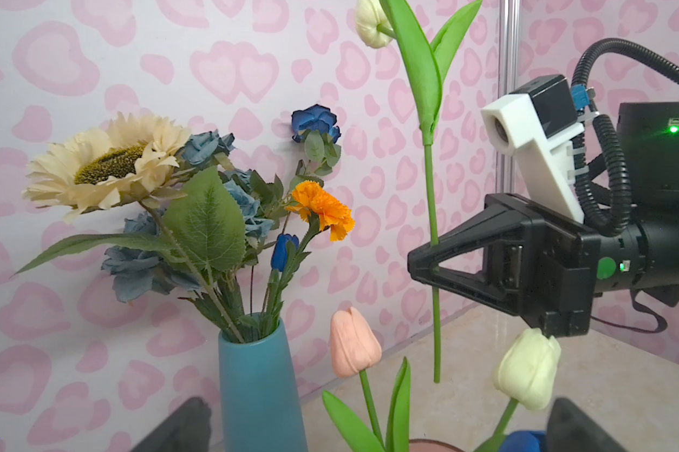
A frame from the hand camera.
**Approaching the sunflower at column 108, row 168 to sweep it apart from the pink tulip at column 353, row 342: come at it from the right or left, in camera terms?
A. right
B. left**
A

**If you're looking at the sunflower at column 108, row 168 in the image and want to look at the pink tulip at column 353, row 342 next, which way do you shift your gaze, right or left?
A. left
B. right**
B

